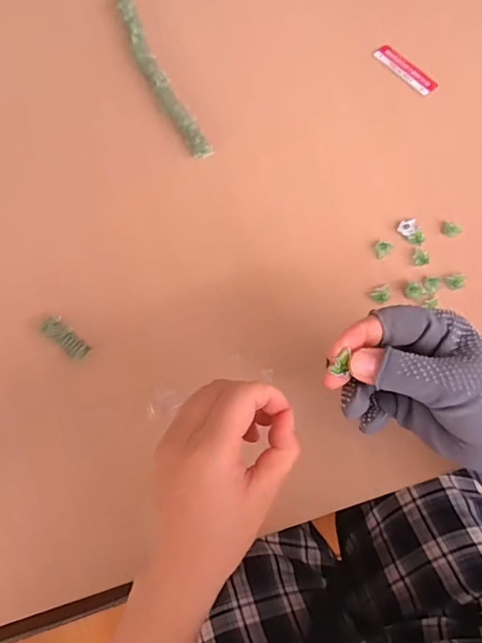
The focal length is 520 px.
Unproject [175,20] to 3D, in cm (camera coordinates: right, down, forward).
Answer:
(-6.5, -30.0, 54.7)

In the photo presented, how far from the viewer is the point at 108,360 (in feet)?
1.36

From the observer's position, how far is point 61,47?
21.24 inches

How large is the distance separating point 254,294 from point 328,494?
0.25 meters

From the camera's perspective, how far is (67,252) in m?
0.46

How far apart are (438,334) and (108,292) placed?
0.888ft

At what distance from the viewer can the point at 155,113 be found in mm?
506

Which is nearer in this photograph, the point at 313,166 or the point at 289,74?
the point at 313,166

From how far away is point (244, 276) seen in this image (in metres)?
0.45

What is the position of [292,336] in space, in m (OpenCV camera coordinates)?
(0.042, 0.013, 0.423)

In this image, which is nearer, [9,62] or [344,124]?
[344,124]

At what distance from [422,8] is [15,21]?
41.7 cm

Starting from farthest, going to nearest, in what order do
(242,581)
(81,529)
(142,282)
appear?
(242,581) → (142,282) → (81,529)

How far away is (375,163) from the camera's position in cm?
47.1

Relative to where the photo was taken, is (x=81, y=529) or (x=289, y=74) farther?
(x=289, y=74)

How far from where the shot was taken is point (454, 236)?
441 millimetres

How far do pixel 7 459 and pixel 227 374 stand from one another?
0.18 meters

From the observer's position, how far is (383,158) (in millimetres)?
473

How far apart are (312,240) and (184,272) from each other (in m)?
0.11

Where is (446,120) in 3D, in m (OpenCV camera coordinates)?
(0.192, -0.186, 0.496)

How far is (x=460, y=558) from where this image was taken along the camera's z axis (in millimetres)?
495

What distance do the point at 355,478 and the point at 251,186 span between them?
1.071 feet

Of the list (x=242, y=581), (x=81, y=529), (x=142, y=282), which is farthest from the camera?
(x=242, y=581)
